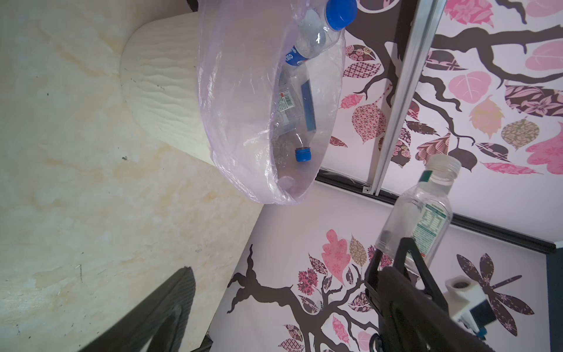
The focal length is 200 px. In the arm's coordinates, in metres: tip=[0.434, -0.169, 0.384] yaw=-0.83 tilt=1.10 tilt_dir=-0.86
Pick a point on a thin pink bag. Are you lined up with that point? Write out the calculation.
Thin pink bag: at (243, 121)
Spot straight below the gripper: (13, 142)
Offset right in the image ≈ 0.096 m
Offset up in the image ≈ 0.037 m
Image right, in the arm's axes = (cos(yaw), sin(yaw)) = (cos(-0.83), sin(-0.83)) = (0.675, -0.738)
Image up, in the arm's axes = (-sin(yaw), cos(yaw)) = (0.738, 0.675)
Move = offset right × image right + offset up × image up = 0.096 × (0.675, -0.738) + 0.037 × (0.738, 0.675) = (0.092, -0.046) m
Goal = tip + move = (0.434, -0.169) + (0.092, -0.046) = (0.526, -0.215) m
Distance to move = √(0.092² + (-0.046)²) = 0.103 m
Lined up (within 0.02 m)? 0.103 ≥ 0.02, so no
